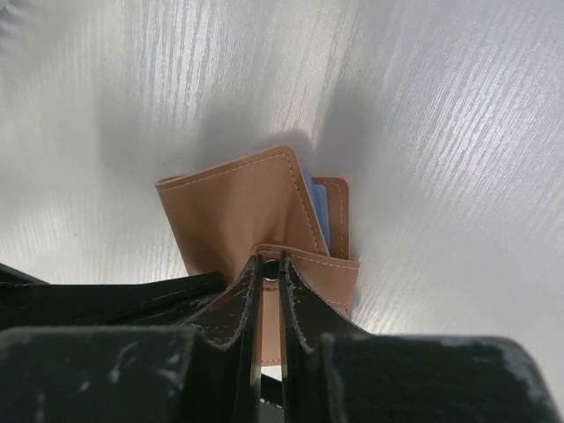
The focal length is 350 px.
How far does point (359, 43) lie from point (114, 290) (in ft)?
0.387

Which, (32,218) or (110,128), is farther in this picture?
(32,218)

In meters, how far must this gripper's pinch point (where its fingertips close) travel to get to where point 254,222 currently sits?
0.019

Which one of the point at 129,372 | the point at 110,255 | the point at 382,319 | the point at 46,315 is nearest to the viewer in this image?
the point at 129,372

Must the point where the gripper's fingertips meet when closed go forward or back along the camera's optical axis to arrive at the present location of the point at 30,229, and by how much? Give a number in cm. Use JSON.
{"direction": "forward", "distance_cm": 4.9}

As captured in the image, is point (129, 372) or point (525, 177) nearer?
point (129, 372)

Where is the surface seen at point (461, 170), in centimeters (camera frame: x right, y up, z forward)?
(6.5, 1.6, 12.3)

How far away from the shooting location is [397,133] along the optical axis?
4.85 inches

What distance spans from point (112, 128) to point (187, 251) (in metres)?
0.064

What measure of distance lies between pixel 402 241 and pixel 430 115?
0.051 meters

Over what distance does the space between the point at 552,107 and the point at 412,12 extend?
0.054m

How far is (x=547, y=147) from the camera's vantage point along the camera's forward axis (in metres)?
0.113

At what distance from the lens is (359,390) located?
0.099 ft

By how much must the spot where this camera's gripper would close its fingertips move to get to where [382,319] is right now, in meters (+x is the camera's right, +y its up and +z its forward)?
(0.051, -0.030, 0.014)

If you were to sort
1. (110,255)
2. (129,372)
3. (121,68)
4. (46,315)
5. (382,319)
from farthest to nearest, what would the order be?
1. (110,255)
2. (382,319)
3. (121,68)
4. (46,315)
5. (129,372)

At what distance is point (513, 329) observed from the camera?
0.147 meters

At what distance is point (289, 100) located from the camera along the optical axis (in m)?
0.128

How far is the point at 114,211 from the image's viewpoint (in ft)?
0.573

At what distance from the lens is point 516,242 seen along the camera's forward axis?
0.427ft

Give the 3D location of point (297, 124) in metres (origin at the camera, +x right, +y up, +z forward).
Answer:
(0.006, 0.034, 0.131)

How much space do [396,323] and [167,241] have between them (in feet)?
0.389

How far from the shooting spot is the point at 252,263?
12.9 centimetres

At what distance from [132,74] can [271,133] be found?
2.44 inches

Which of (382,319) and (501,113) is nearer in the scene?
(501,113)

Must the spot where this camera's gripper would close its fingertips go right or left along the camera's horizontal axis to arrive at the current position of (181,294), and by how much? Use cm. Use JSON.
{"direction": "left", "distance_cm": 3.5}

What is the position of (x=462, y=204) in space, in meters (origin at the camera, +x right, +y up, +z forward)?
(0.068, 0.004, 0.129)

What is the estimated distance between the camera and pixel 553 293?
13.5cm
